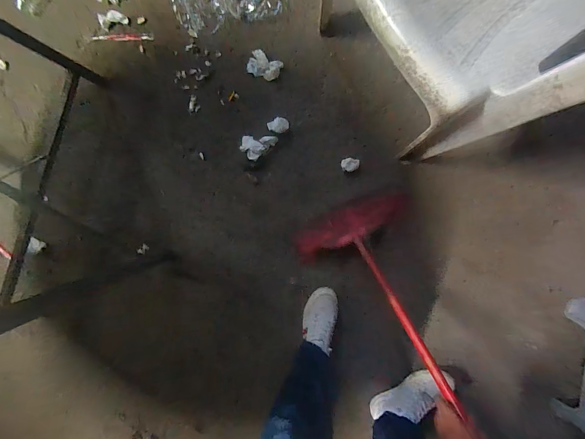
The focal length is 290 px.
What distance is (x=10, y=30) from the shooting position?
2.169ft

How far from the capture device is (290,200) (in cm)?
98.7

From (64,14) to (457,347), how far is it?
1718mm

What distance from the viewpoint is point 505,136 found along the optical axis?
86.2 centimetres

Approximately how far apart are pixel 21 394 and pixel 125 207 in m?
0.653

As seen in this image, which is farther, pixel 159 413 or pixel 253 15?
pixel 159 413

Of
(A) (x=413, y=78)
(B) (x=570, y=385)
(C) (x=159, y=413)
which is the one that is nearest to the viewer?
(A) (x=413, y=78)

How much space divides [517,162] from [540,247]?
28.2cm

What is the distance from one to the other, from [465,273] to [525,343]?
254 millimetres

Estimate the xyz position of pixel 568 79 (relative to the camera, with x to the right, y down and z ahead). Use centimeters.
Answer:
(35.1, -18.0, 37.4)

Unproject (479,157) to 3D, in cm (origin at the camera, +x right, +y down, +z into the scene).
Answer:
(57.0, -19.2, 89.7)

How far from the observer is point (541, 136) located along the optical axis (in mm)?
844

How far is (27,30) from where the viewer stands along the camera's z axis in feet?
3.011

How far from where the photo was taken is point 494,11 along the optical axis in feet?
1.663

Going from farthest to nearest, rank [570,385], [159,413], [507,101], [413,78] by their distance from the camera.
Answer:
[159,413], [570,385], [413,78], [507,101]

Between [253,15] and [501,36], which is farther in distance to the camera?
[253,15]

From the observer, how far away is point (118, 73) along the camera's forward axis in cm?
92.4

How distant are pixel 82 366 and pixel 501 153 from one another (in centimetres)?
167.4

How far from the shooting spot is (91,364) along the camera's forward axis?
1.143 metres

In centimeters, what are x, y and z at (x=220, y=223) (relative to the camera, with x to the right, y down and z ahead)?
(-25.3, 1.3, 99.4)

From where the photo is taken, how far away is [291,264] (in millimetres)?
1001

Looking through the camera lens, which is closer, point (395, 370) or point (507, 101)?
point (507, 101)

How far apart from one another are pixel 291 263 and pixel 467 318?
0.583 metres
